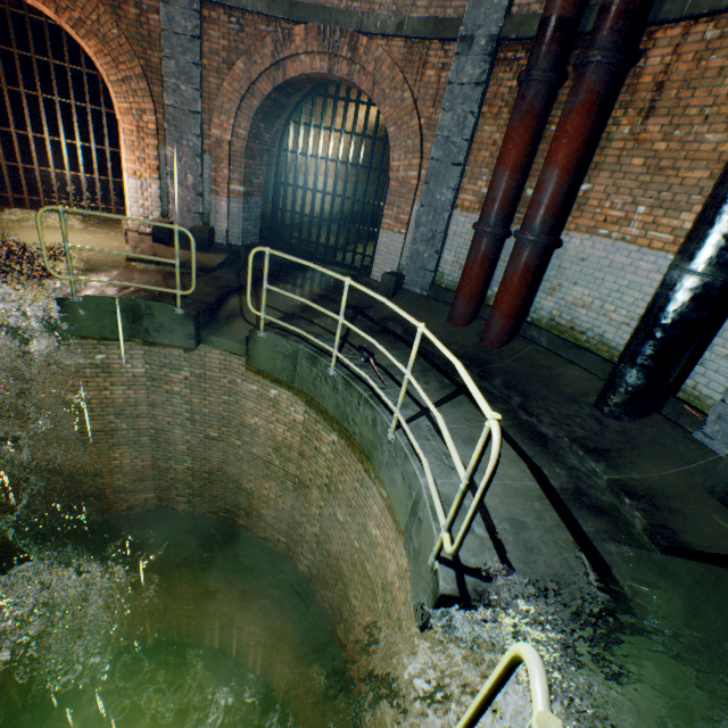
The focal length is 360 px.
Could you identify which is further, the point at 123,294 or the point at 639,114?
the point at 123,294

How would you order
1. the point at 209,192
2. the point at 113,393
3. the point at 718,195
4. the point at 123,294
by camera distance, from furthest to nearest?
1. the point at 209,192
2. the point at 113,393
3. the point at 123,294
4. the point at 718,195

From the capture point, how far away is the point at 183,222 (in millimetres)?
8180

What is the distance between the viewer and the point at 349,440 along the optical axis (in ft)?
18.0

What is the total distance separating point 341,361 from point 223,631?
9833 millimetres

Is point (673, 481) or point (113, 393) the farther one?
point (113, 393)

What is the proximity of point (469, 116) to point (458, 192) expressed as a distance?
1.18m

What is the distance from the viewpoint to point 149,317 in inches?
230

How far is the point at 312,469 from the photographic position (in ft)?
21.0

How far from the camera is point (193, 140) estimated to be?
7.51m

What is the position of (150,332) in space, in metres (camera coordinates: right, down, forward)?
(-3.49, -0.51, 5.95)

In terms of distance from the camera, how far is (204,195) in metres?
8.16

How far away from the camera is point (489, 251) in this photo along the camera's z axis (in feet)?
20.1

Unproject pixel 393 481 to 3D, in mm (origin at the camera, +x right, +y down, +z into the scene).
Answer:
(311, 1264, 3908)

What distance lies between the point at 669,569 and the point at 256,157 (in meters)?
9.70

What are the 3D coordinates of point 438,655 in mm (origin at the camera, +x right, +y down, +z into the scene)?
(647, 2535, 3162)

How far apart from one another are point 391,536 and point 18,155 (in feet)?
39.1

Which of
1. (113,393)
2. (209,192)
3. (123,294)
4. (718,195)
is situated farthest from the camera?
(209,192)

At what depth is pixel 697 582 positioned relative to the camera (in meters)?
2.92

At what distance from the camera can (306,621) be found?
25.0ft

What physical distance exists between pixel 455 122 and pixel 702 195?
12.6ft

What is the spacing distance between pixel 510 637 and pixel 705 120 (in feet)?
19.1
